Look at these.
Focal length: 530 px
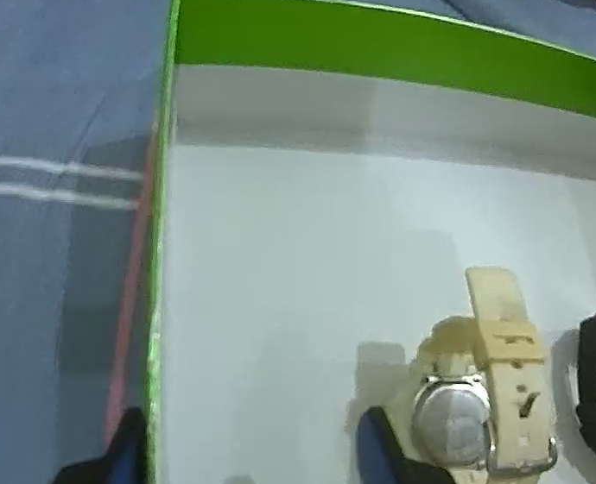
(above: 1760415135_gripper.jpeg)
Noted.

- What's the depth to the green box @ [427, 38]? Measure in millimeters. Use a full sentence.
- The green box @ [427, 38] is at a depth of 185 mm.
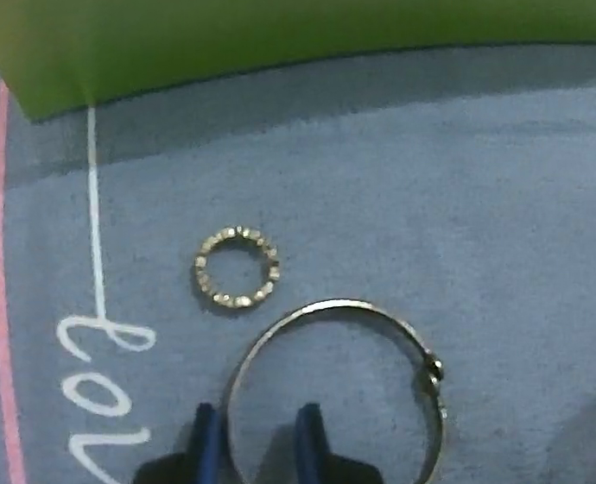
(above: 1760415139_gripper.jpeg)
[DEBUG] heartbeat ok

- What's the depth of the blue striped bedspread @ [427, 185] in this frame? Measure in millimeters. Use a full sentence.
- The depth of the blue striped bedspread @ [427, 185] is 159 mm.
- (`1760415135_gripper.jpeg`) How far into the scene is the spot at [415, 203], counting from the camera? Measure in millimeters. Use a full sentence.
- Along the camera's viewing axis, the spot at [415, 203] is 227 mm out.
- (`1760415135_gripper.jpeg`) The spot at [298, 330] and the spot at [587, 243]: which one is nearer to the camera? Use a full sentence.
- Comparing the spot at [298, 330] and the spot at [587, 243], the smaller distance from the camera belongs to the spot at [298, 330].
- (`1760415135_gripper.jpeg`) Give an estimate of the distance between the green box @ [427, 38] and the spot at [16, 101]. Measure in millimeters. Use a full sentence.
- The actual distance between the green box @ [427, 38] and the spot at [16, 101] is close to 178 mm.
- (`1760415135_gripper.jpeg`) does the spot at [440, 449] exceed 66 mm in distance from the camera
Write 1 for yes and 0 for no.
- 1
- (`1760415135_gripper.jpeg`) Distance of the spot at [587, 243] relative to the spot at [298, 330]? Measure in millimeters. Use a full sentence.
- The 3D distance between the spot at [298, 330] and the spot at [587, 243] comes to 159 mm.
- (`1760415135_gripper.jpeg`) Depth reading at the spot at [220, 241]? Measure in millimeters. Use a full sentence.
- The spot at [220, 241] lies at roughly 200 mm from the camera.
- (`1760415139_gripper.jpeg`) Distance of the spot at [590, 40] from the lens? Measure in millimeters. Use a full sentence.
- Relative to the camera, the spot at [590, 40] sits at a depth of 189 mm.
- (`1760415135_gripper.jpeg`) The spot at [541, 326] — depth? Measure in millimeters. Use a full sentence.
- The camera is separated from the spot at [541, 326] by 214 mm.
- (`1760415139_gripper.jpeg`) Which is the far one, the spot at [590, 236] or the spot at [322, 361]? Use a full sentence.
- Measured from the camera, the farther of the spot at [590, 236] and the spot at [322, 361] is the spot at [590, 236].
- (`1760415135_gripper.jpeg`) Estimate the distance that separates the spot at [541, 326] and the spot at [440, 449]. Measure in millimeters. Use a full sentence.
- The Euclidean distance from the spot at [541, 326] to the spot at [440, 449] measures 90 mm.
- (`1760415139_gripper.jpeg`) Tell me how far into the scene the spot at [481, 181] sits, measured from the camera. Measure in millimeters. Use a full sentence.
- The picture puts the spot at [481, 181] at a depth of 162 mm.
